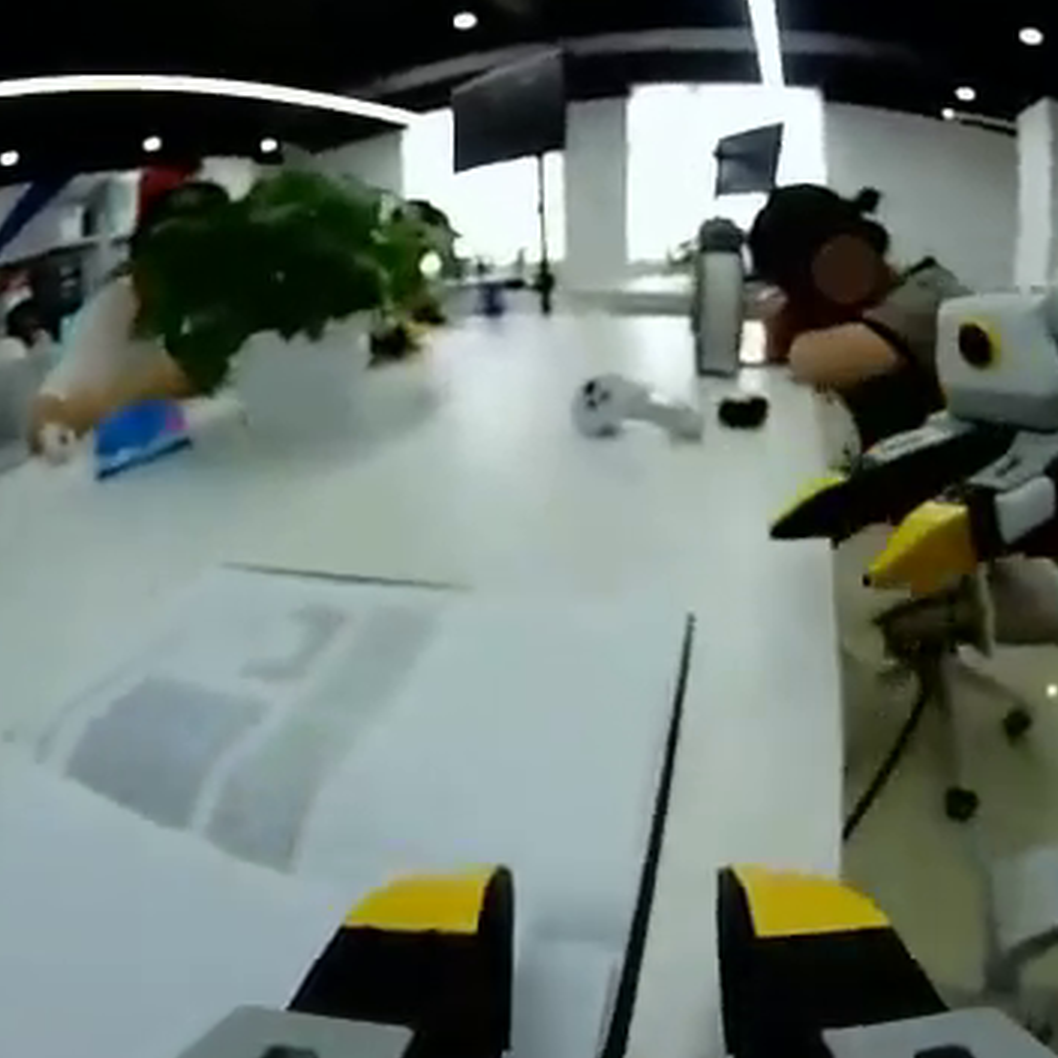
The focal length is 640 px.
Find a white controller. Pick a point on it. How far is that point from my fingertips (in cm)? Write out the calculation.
Where the fingertips would meet: pixel (591, 850), depth: about 12.4 cm
White controller: pixel (611, 398), depth: about 57.9 cm
Ahead = object depth - fingertip depth = 57.9 - 12.4 = 45.5 cm
Right of the fingertips: about 1.0 cm
Down from the fingertips: about -24.5 cm
Straight-line distance = sqrt(ahead^2 + right^2 + down^2) = sqrt(45.5^2 + 1.0^2 + (-24.5)^2) = 51.7 cm
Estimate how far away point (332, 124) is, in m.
4.339
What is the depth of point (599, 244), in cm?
460.4
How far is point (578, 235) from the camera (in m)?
4.609
